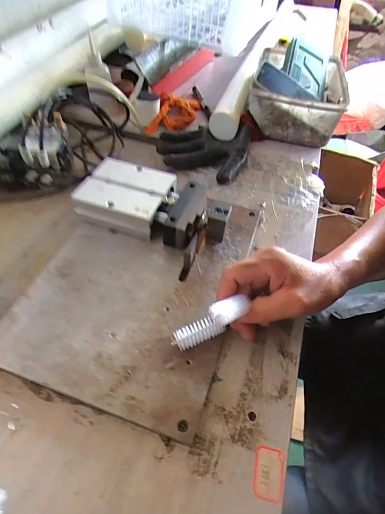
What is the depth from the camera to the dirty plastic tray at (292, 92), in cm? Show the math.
Opposite edges: (298, 36), (298, 145)
Physical span across the line of sight ≈ 21.5 cm
Apparent span = 145 - 36 = 109 px
Focal length ≈ 300 px
Depth = focal length · physical span / apparent span = 300 · 21.5 / 109 = 59.2 cm
